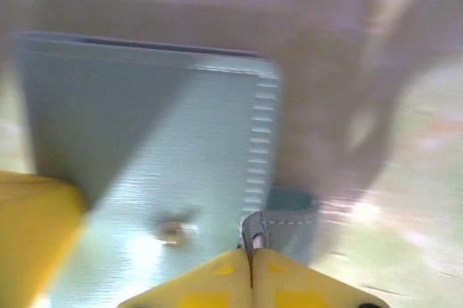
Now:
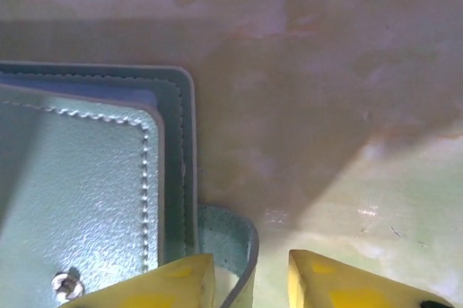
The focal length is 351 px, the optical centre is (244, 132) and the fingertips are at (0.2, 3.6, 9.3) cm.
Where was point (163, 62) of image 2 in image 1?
[243, 46]
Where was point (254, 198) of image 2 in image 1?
[313, 179]
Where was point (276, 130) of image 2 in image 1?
[340, 118]
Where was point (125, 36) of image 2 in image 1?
[207, 20]
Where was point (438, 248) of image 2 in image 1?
out of view
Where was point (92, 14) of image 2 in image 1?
out of view
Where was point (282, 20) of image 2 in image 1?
[357, 17]
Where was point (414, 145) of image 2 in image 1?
out of view
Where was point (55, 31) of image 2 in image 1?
[140, 11]
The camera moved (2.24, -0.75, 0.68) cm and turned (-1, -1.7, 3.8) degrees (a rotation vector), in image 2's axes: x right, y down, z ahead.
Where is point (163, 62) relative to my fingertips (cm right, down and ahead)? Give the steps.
In image 1: (243, 46)
Lens distortion: small
Without the rotation = (243, 46) rotated by (1, 1.7, -3.8) degrees = (247, 39)
Disparity in x = 247 - 163 = 84 px
Pixels from centre = 247 - 244 = 3 px
Depth = (focal length · move right - pixels from centre · move ahead) / disparity = (351 · 2.24 - 3 · 0.68) / 84 = (786.24 - 2.04) / 84 = 784.2 / 84 = 9.3 cm
Right of the camera = (x - centre x) · depth / focal length = (163 - 244) · 9.3 / 351 = -2.1 cm
Down from the camera = (y - centre y) · depth / focal length = (62 - 132) · 9.3 / 351 = -1.9 cm
From the fingertips = (right, down, depth) - fingertips = (-2.1, -1.9, 9.3) - (0.2, 3.6, 9.3) = (-2.3, -5.5, 0.0) cm
Between the fingers? no
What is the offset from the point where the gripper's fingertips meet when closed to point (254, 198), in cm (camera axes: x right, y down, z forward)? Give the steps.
In image 1: (313, 179)
Lens distortion: small
Without the rotation = (313, 179) rotated by (1, 1.7, -3.8) degrees = (327, 168)
Disparity in x = 327 - 254 = 73 px
Pixels from centre = 327 - 244 = 83 px
Depth = (focal length · move right - pixels from centre · move ahead) / disparity = (351 · 2.24 - 83 · 0.68) / 73 = (786.24 - 56.44) / 73 = 729.8 / 73 = 10.0 cm
Right of the camera = (x - centre x) · depth / focal length = (254 - 244) · 10.0 / 351 = 0.3 cm
Down from the camera = (y - centre y) · depth / focal length = (198 - 132) · 10.0 / 351 = 1.9 cm
From the fingertips = (right, down, depth) - fingertips = (0.3, 1.9, 10.0) - (0.2, 3.6, 9.3) = (0.1, -1.7, 0.7) cm
Between the fingers? maybe
